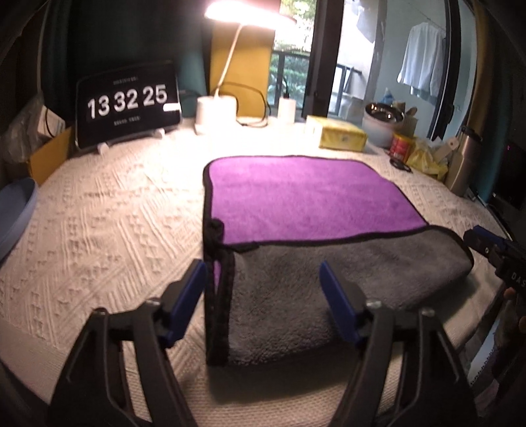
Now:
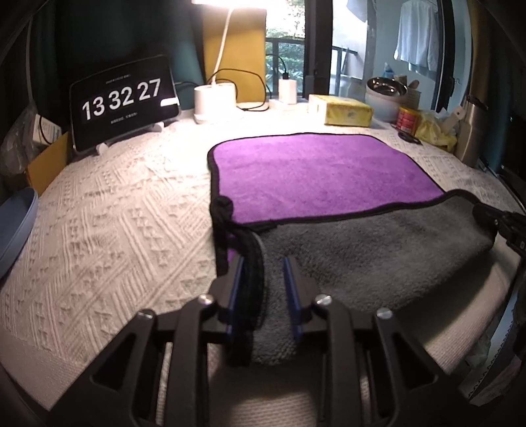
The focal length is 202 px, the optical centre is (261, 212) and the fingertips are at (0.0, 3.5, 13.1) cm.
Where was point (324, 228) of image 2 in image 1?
[302, 252]
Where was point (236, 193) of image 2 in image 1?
[226, 212]
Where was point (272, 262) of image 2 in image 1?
[250, 279]
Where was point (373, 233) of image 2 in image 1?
[347, 259]
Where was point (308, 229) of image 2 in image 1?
[287, 252]
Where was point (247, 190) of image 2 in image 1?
[237, 209]
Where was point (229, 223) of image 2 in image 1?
[217, 243]
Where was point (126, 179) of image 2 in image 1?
[125, 185]
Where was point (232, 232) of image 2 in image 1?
[218, 251]
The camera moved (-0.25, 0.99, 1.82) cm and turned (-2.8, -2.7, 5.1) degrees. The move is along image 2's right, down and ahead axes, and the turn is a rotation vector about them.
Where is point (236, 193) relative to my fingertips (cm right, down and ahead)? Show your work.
In image 1: (226, 212)
Lens distortion: small
With the camera's turn undone = (226, 212) rotated by (2.8, 2.7, -5.1) degrees = (235, 205)
Disparity in y = 205 - 193 = 12 px
Pixels from centre = 205 - 212 = -7 px
Depth = (focal length × move down - pixels from centre × move ahead) / disparity = (202 × 0.99 - (-7) × 1.82) / 12 = (199.98 - (-12.74)) / 12 = 212.72 / 12 = 17.7 cm
Right of the camera = (x - centre x) × depth / focal length = (236 - 261) × 17.7 / 202 = -2.2 cm
Down from the camera = (y - centre y) × depth / focal length = (193 - 212) × 17.7 / 202 = -1.7 cm
Offset = (right, down, depth) - fingertips = (-2.2, -1.7, 17.7) - (0.0, 3.5, 13.1) = (-2.2, -5.2, 4.6) cm
Would the fingertips close on that exact spot? no
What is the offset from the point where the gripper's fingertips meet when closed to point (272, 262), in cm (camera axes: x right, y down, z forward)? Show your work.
In image 1: (250, 279)
Lens distortion: small
With the camera's turn undone = (250, 279) rotated by (2.8, 2.7, -5.1) degrees = (265, 268)
Disparity in x = 265 - 272 = -7 px, too small to triangulate
Depth by eye ≈ 12.2 cm
Right of the camera = (x - centre x) × depth / focal length = (272 - 261) × 12.2 / 202 = 0.7 cm
Down from the camera = (y - centre y) × depth / focal length = (262 - 212) × 12.2 / 202 = 3.0 cm
Offset = (right, down, depth) - fingertips = (0.7, 3.0, 12.2) - (0.0, 3.5, 13.1) = (0.7, -0.5, -0.9) cm
Would the fingertips close on that exact spot? yes
